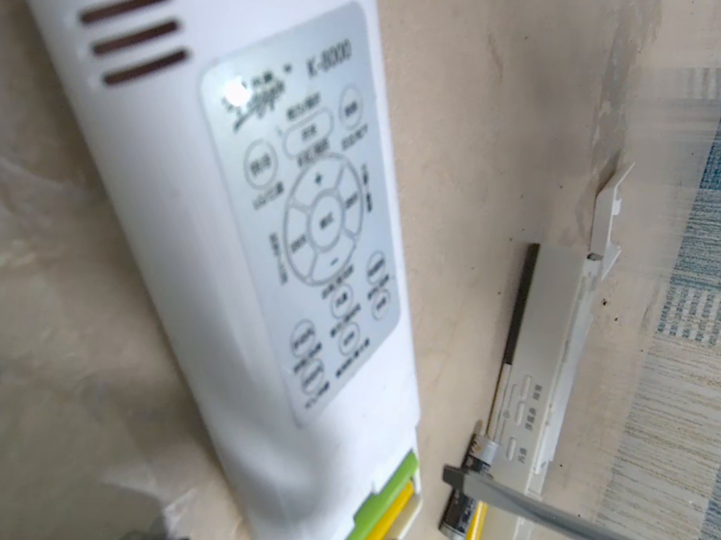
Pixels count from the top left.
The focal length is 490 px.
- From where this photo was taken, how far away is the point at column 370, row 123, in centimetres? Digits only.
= 8.9
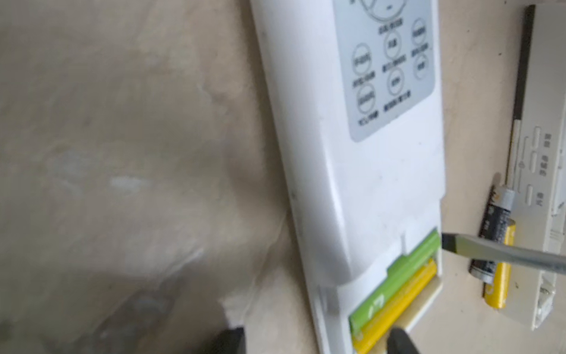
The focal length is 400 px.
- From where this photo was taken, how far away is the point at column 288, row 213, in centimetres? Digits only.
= 10.5
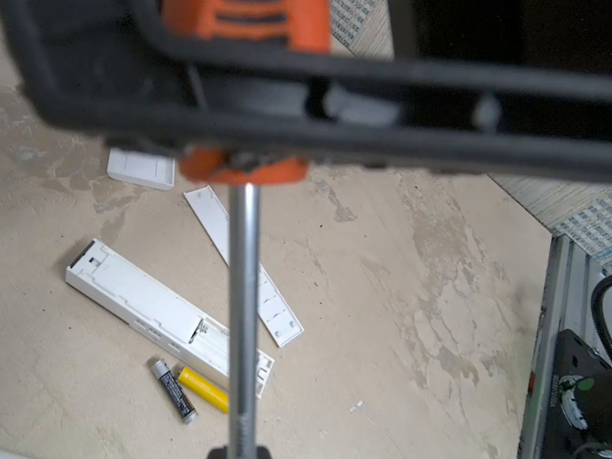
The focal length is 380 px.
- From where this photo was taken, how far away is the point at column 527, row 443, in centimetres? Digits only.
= 38.7
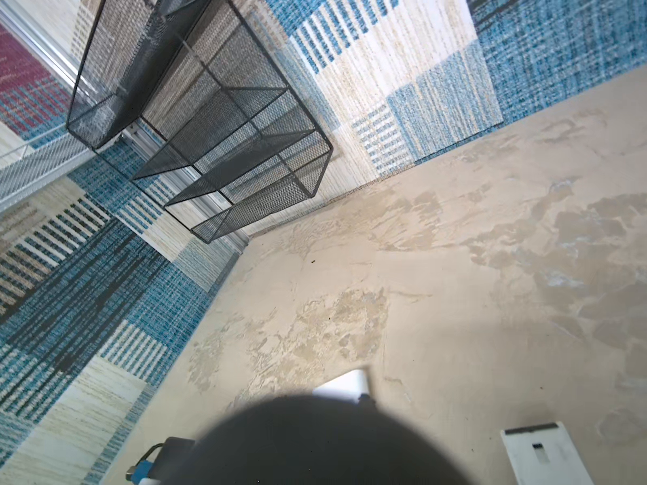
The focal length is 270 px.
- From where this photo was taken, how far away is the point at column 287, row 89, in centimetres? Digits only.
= 41.5
